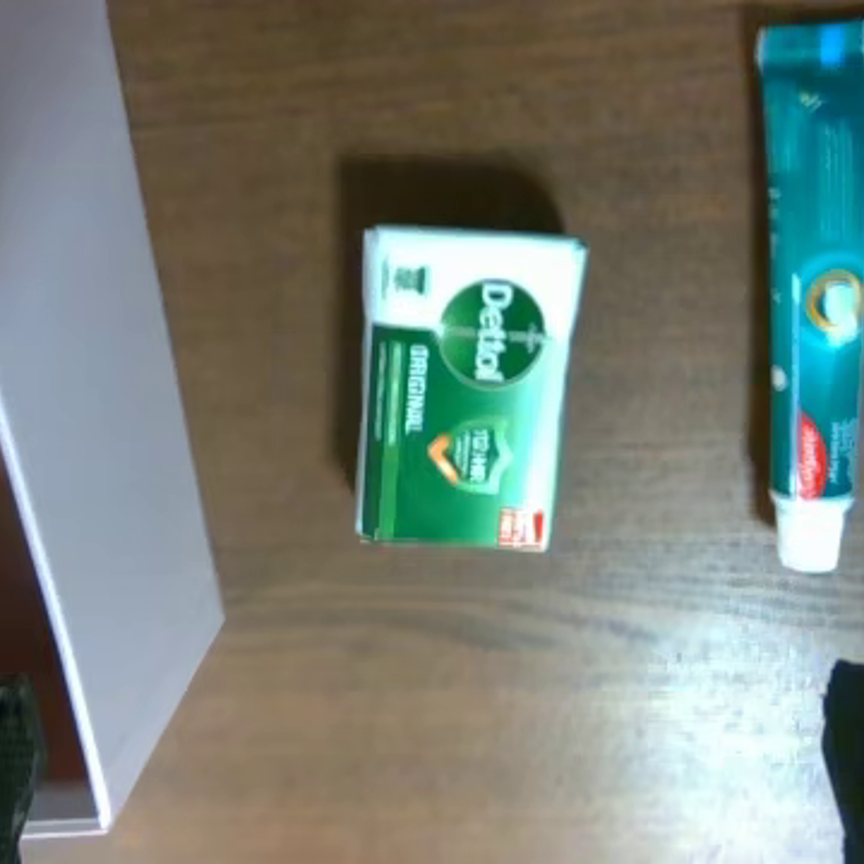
Is the green packet @ (474, 291) beyond where the jaws end up after a 30 centimeters advance along their pointing direction?
Answer: no
How far is it, along the gripper's heading, from the fingertips to the toothpaste tube @ (826, 61)? Tell me briefly.
Answer: Around 14.5 centimeters to go.
which way to nudge the arm for the green packet @ (474, 291), left or right
Tell me briefly.
Answer: Right!
In the wrist camera's image, what's the vertical gap between the green packet @ (474, 291) and the gripper's pointing direction? Answer in a sentence.
Answer: You need 2.1 centimeters up.
